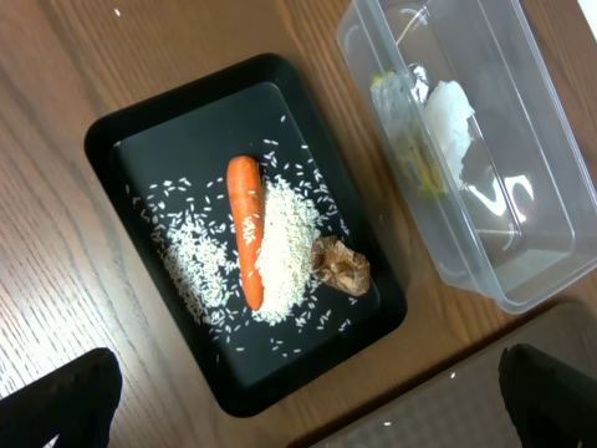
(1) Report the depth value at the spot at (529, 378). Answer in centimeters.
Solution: approximately 8.3 centimeters
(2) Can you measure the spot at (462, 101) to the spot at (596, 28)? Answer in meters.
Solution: approximately 0.225 meters
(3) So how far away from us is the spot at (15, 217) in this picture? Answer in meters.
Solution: approximately 0.341 meters
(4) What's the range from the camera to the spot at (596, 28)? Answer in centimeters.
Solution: approximately 47.2 centimeters
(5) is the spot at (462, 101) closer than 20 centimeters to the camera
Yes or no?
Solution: no
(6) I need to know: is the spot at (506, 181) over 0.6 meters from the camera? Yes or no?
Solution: no
